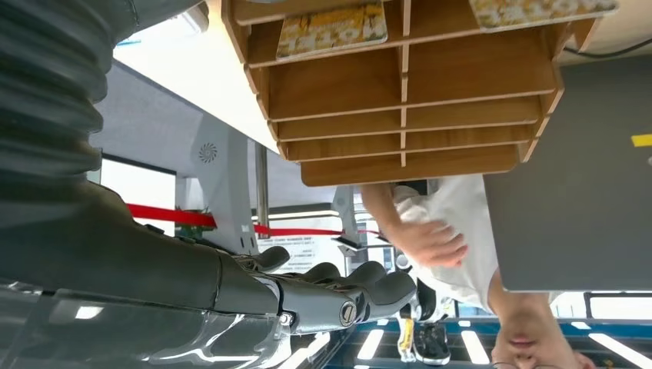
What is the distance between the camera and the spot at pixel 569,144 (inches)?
Roughly 13.0 in.
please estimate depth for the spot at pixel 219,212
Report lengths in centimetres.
Roughly 150.2 cm.
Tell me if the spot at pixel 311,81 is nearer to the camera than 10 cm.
No.
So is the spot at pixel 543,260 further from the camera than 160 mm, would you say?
Yes.
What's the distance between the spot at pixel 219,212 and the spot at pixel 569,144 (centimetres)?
Roughly 138.6 cm.
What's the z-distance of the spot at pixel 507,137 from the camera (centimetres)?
Roughly 25.9 cm.
